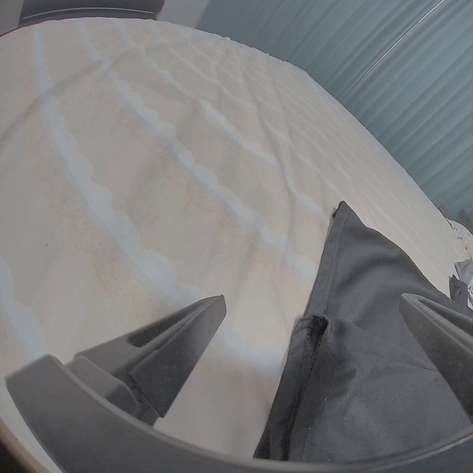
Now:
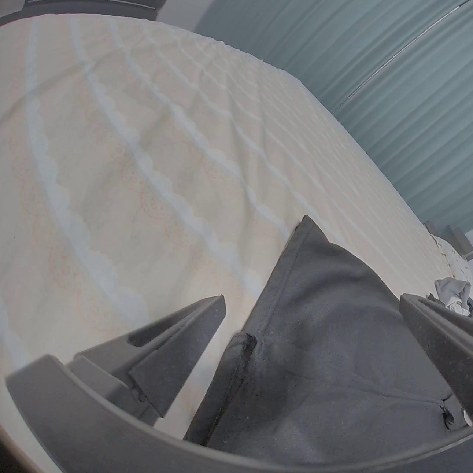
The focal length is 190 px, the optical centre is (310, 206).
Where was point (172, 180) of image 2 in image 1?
[216, 172]
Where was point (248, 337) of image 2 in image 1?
[313, 319]
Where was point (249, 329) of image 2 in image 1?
[312, 312]
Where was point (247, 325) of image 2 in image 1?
[309, 308]
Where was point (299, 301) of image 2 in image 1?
[348, 283]
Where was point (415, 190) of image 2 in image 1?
[427, 175]
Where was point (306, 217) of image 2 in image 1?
[343, 203]
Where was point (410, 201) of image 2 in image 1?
[423, 186]
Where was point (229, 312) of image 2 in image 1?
[287, 300]
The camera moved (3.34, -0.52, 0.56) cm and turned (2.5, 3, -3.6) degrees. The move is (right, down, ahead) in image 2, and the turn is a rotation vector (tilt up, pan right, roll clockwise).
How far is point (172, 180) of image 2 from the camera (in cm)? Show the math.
Same point in image 1: (216, 172)
Lens distortion: too large to triangulate
Depth ~ 14.4 cm
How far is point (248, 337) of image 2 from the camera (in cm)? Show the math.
Same point in image 1: (313, 319)
Lens distortion: too large to triangulate
Depth ~ 11.6 cm
